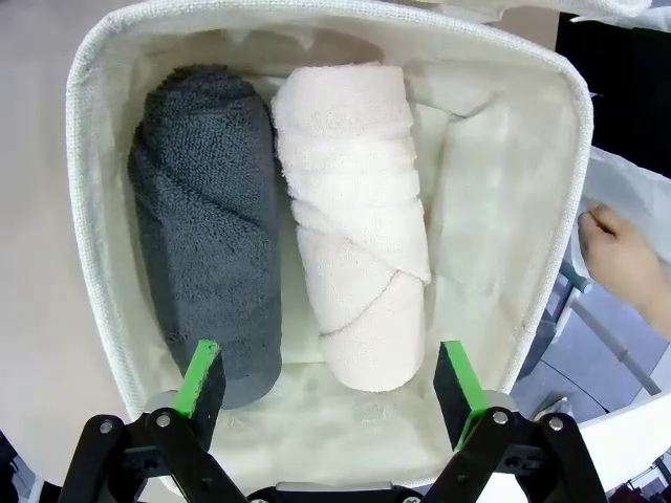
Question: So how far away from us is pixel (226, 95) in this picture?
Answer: about 16.1 centimeters

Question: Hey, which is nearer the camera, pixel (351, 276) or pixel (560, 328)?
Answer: pixel (351, 276)

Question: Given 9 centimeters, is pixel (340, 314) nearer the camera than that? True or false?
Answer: false

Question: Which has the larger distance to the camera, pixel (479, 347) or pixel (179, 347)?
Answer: pixel (479, 347)

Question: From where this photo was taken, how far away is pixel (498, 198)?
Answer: about 23.0 centimeters

